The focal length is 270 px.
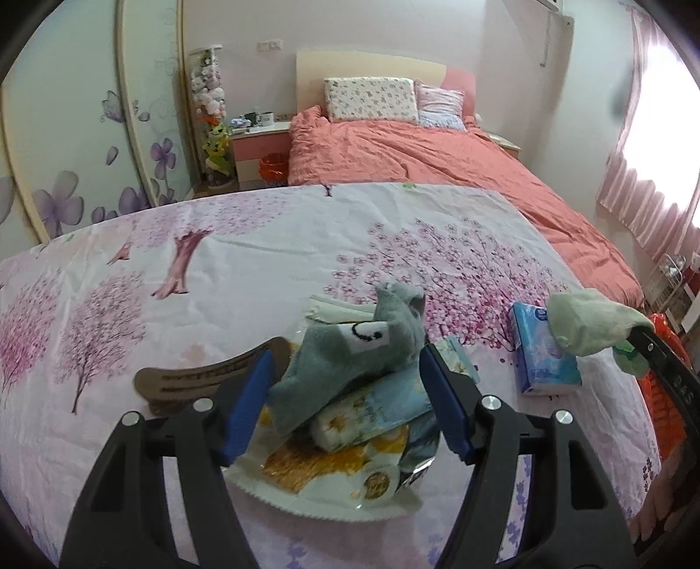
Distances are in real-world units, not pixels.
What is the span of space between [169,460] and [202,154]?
2.307 metres

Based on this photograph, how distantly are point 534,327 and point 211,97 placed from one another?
7.028ft

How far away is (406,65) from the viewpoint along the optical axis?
5.038 ft

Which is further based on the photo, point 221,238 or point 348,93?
point 348,93

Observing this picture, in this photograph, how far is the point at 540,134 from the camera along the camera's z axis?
2096 mm

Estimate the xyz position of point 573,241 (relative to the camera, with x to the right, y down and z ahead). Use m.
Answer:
(0.895, -0.177, 0.785)

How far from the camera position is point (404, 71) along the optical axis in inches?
61.44

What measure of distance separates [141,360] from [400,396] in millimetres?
183

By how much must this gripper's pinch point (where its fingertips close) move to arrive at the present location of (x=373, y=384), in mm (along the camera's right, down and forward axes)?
(13, 16, 3)

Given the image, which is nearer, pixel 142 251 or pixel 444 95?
pixel 142 251

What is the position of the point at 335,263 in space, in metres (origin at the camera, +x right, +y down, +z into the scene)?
(-0.011, -0.020, 0.232)

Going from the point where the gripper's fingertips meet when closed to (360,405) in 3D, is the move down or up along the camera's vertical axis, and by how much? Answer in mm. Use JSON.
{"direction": "down", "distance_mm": 24}

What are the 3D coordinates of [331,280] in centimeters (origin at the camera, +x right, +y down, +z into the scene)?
(-1.4, -0.4, 21.6)

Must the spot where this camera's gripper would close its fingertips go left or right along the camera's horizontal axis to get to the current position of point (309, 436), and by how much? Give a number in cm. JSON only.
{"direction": "left", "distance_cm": 1.9}

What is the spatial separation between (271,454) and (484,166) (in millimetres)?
1542

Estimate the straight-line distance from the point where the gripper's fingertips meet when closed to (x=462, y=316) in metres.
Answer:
0.112

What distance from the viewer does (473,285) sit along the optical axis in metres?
0.221

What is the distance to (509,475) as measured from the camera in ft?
0.143

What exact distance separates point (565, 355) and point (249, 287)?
0.826 ft

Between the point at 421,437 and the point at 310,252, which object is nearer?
the point at 421,437

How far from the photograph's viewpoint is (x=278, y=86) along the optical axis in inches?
62.06

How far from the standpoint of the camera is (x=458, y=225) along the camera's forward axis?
287 mm

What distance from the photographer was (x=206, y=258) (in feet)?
0.752

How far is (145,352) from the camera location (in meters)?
0.156

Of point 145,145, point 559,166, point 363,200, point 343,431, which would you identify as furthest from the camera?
point 559,166

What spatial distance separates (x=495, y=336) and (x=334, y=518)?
0.548 feet

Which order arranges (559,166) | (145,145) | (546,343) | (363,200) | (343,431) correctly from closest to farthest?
(343,431) → (546,343) → (363,200) → (145,145) → (559,166)
